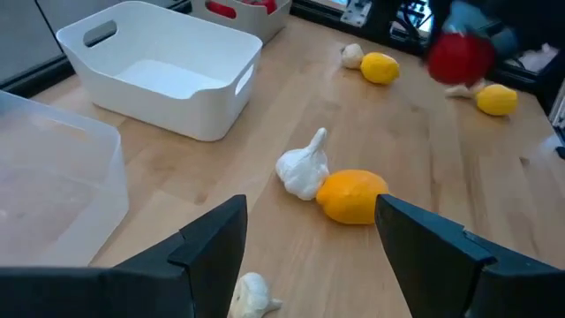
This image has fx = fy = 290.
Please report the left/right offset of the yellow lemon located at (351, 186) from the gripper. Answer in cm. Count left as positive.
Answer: -5.3
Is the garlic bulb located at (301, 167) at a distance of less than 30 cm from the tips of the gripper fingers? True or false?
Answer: true
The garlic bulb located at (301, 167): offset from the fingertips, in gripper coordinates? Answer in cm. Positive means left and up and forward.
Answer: [-0.6, -4.8, 17.2]
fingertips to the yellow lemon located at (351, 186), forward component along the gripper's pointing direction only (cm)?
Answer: 15.0
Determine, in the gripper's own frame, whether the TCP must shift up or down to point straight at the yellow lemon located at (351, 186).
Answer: down
